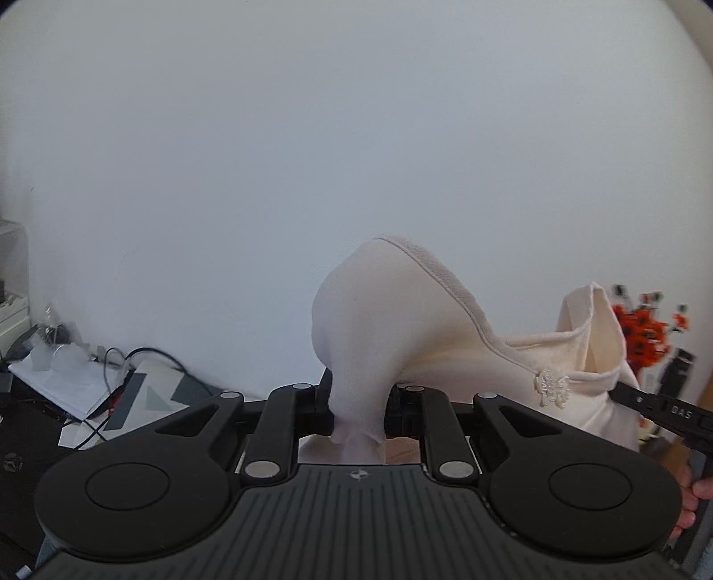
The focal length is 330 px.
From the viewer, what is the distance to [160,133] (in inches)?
16.82

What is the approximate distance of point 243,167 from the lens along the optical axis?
0.45 meters

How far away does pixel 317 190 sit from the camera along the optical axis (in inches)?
18.25

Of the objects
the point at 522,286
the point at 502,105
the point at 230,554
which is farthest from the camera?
the point at 522,286

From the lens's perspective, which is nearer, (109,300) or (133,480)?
(133,480)

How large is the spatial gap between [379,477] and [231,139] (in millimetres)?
505

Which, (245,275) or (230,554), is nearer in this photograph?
(230,554)

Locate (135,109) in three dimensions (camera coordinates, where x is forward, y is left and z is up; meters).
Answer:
(0.410, 0.383, 0.316)

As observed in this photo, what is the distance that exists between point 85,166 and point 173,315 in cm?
35.0

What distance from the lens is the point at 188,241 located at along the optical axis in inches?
18.76

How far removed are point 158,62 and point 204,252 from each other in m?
0.36

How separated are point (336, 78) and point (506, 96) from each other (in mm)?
265

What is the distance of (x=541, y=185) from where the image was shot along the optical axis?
1.513 feet

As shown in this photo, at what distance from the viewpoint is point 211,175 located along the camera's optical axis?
45.2 cm

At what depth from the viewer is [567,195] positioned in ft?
1.52

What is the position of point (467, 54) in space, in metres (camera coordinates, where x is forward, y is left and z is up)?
(0.402, -0.171, 0.375)

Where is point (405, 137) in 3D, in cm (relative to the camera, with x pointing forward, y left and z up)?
(44.3, -6.8, 22.7)

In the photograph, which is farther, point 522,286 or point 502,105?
point 522,286

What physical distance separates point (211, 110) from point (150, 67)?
6.80 inches

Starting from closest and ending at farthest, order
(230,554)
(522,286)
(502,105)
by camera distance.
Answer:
(230,554) < (502,105) < (522,286)

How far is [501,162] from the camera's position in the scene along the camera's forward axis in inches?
17.78

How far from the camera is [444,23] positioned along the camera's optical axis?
387 millimetres

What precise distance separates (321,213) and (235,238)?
13.8 cm
